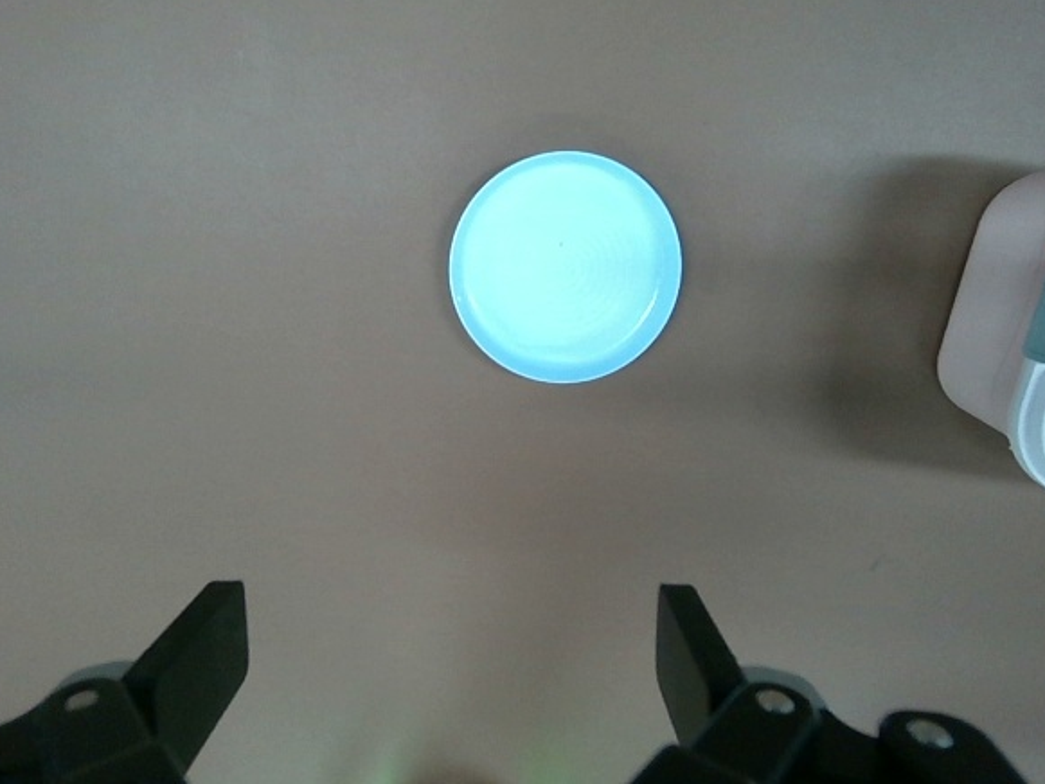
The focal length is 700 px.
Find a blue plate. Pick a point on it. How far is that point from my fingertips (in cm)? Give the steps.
Where the fingertips would meet: at (451, 623), depth: about 16.4 cm
Blue plate: at (567, 245), depth: about 56.6 cm
Forward = object depth - fingertip depth = 56.6 - 16.4 = 40.2 cm
Right of the fingertips: about 6.9 cm
Down from the fingertips: about -15.5 cm
Total distance = sqrt(forward^2 + right^2 + down^2) = sqrt(40.2^2 + 6.9^2 + (-15.5)^2) = 43.6 cm
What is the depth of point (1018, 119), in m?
0.536
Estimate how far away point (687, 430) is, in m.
0.605
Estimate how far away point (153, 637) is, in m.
0.670
